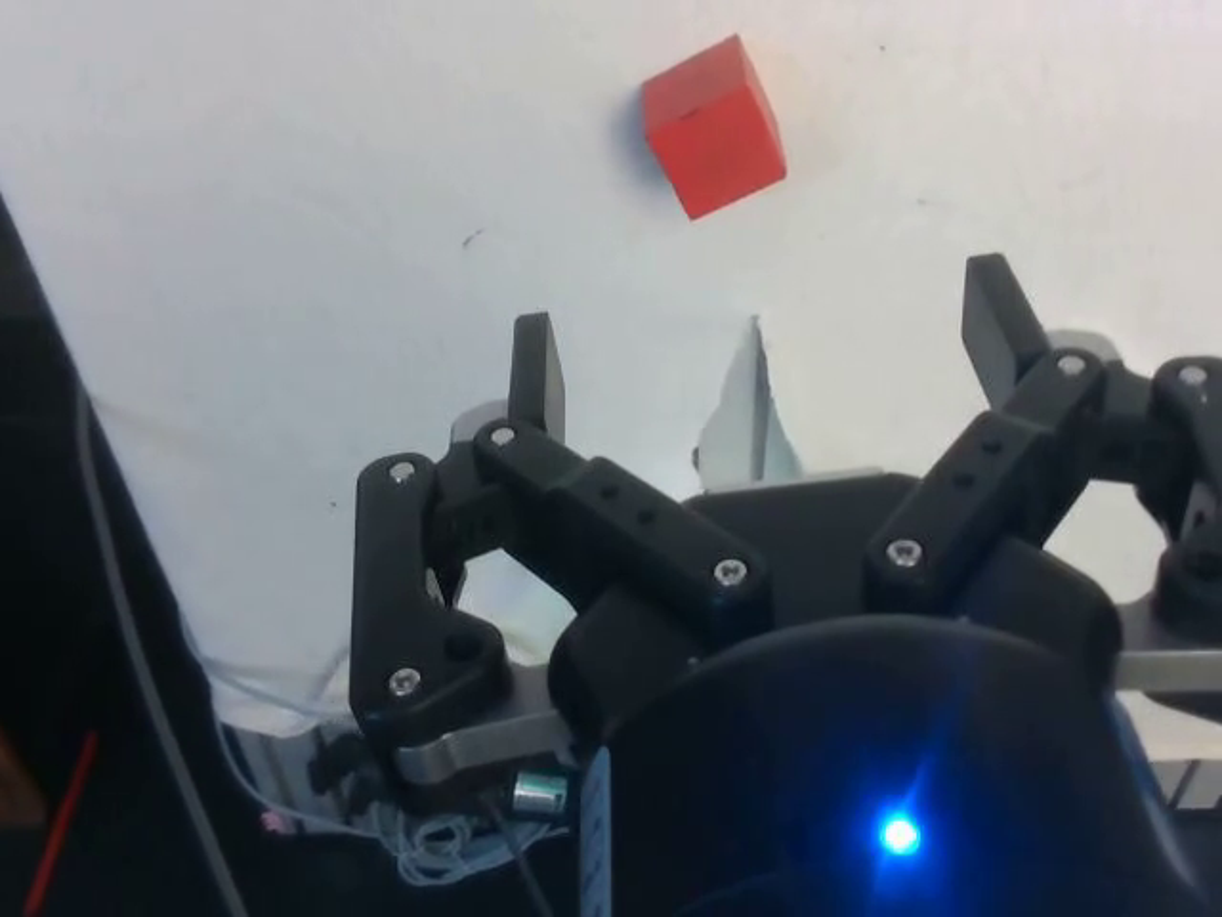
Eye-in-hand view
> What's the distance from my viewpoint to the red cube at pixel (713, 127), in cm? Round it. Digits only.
50
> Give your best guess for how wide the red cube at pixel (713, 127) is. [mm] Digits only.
53
